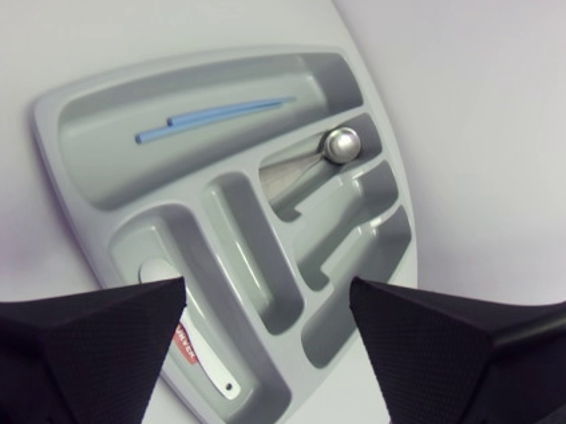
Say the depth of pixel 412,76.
About 53.7cm.
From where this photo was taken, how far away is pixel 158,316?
8.4cm or so.
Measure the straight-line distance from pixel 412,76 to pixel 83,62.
Looks like 57.7cm.
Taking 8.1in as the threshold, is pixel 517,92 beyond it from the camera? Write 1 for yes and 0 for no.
1
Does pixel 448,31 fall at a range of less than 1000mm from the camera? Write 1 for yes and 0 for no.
1
